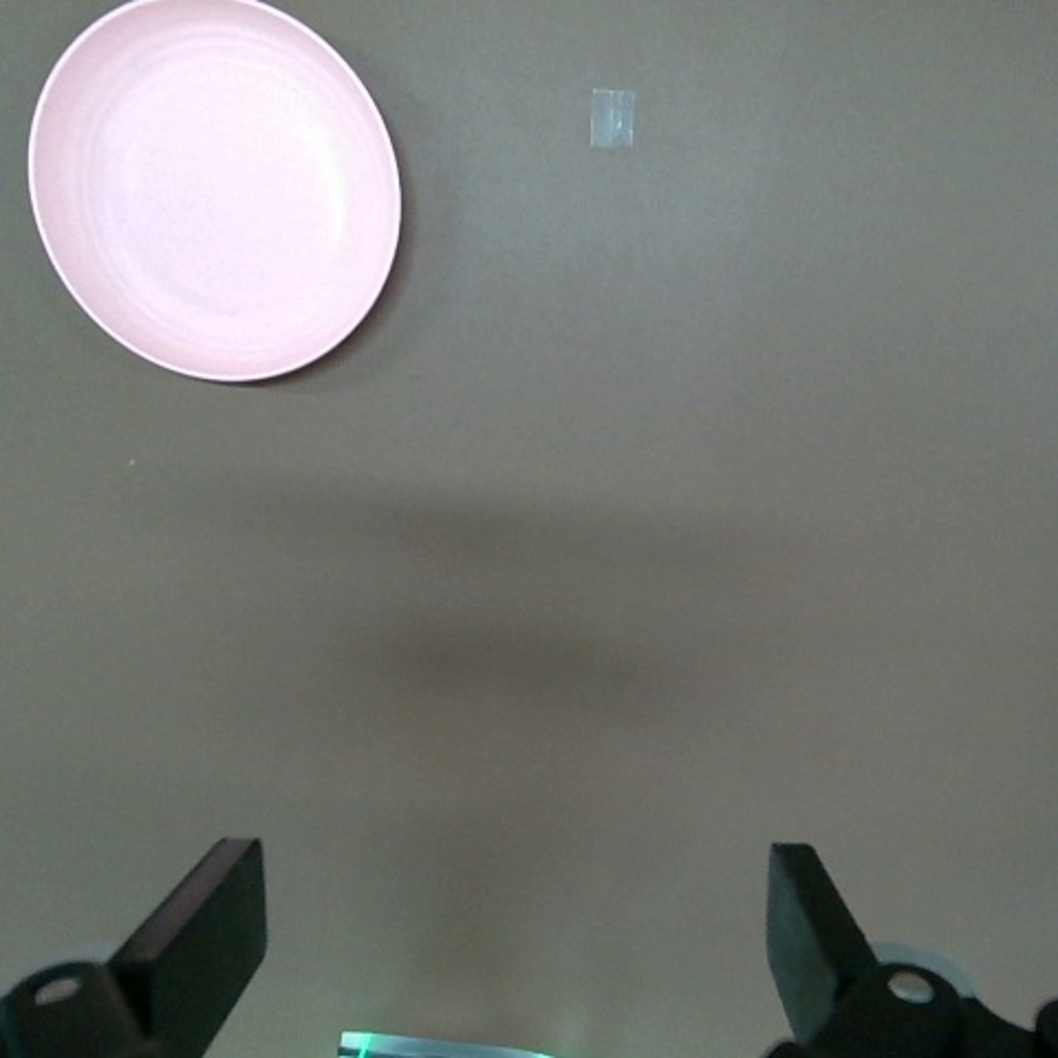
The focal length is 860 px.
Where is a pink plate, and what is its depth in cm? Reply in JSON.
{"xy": [217, 177], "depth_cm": 47.6}
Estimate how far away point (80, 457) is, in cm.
51.7
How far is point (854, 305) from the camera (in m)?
0.504
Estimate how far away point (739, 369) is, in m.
0.512
